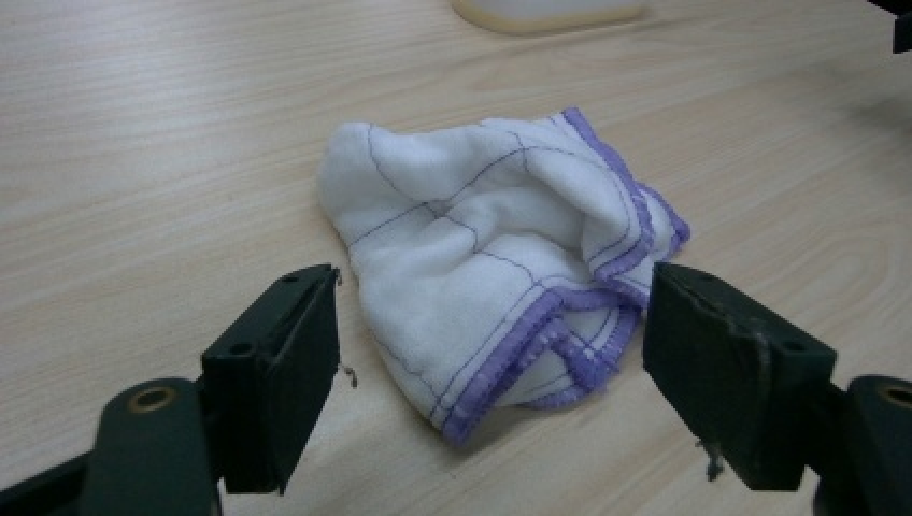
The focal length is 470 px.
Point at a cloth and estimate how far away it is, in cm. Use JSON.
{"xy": [508, 233], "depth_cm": 14.7}
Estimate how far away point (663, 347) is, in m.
0.086
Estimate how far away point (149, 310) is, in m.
0.139
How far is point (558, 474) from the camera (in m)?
0.132
